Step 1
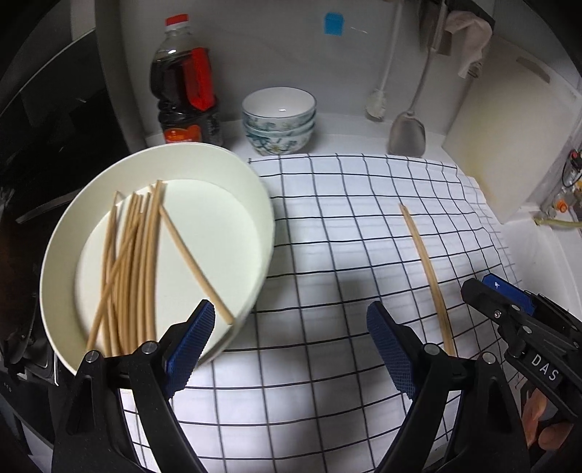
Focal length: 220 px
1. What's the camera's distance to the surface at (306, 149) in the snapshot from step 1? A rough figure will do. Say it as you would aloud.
Three hundred eighty-five millimetres.
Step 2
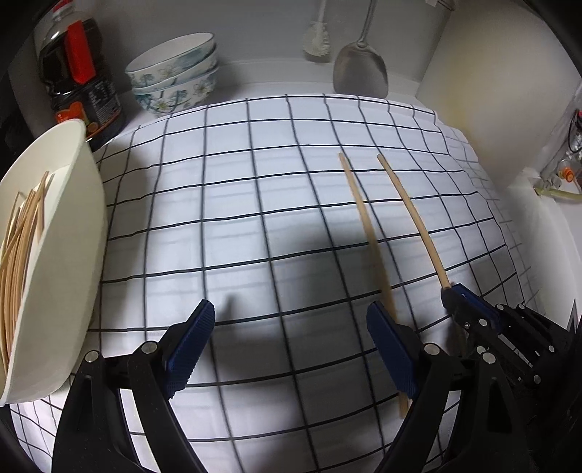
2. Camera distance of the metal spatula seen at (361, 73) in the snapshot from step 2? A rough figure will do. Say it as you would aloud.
Two hundred thirty millimetres.
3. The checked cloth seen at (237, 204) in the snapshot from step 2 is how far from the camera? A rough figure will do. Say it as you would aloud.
One hundred seventy-three millimetres.
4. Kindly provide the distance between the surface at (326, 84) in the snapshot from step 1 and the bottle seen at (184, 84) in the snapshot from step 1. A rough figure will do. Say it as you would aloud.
Two hundred fifty-seven millimetres.
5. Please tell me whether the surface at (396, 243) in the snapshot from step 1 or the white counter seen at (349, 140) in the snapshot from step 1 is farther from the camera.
The white counter seen at (349, 140) in the snapshot from step 1.
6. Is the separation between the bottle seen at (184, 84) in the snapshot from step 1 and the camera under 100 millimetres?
No.
